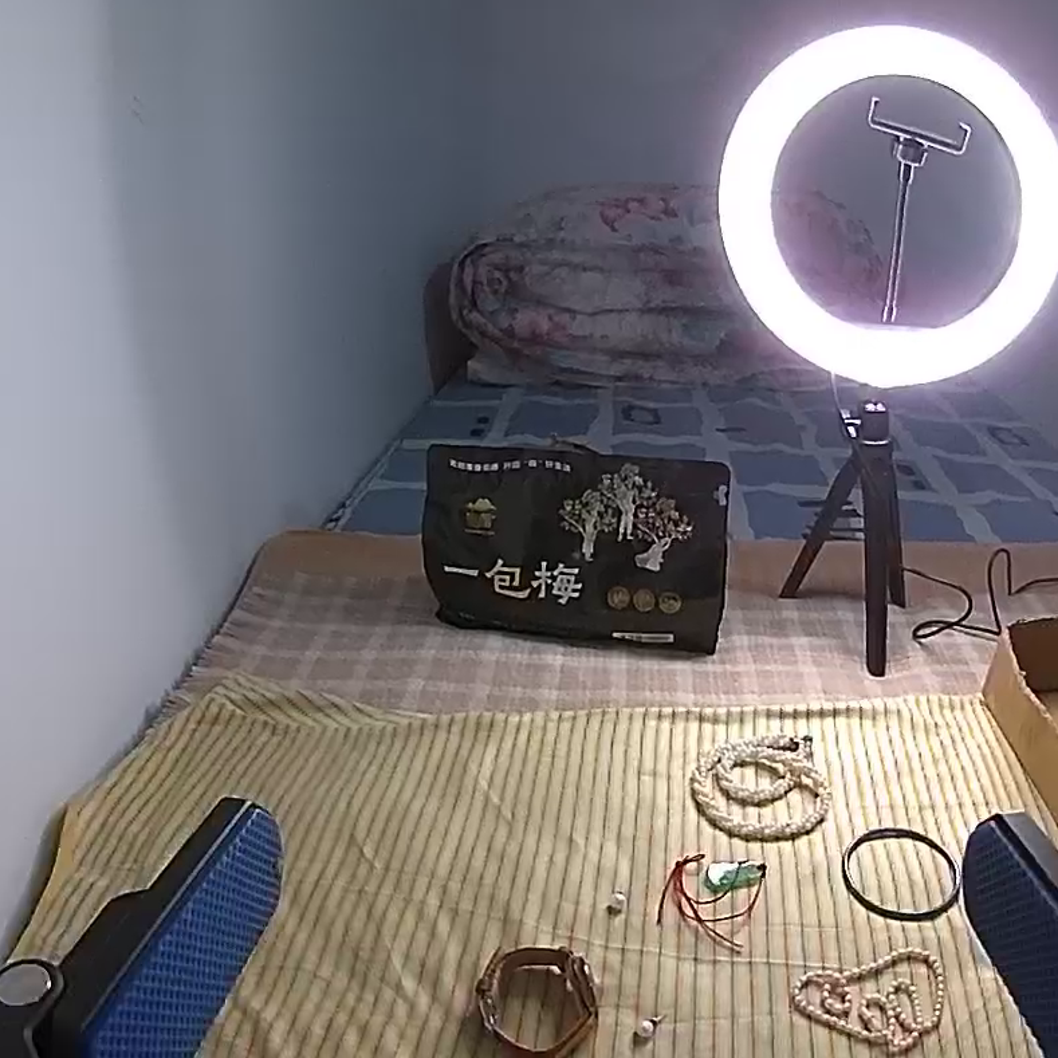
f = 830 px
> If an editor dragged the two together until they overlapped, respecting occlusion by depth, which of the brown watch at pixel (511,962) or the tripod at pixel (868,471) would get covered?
the tripod
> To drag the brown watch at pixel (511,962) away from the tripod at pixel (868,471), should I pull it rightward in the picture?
no
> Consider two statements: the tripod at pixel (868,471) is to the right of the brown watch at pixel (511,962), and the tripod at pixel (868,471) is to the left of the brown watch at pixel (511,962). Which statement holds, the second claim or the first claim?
the first claim
